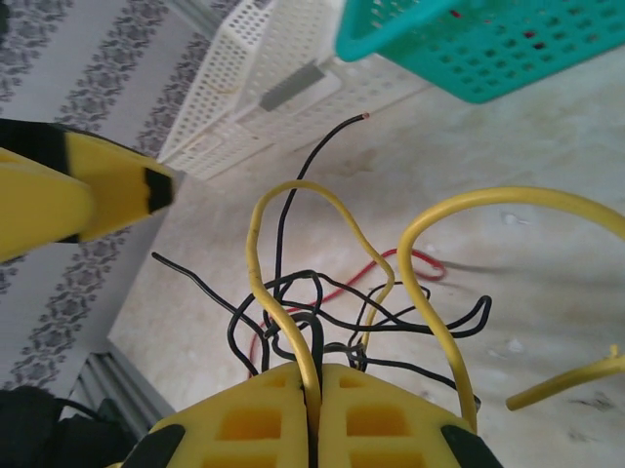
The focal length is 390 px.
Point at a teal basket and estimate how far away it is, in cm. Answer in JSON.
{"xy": [480, 49], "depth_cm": 21.6}
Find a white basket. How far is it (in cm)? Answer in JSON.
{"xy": [298, 38], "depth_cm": 50.2}
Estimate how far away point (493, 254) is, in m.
0.216
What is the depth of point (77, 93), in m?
0.707
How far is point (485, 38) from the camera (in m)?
0.208
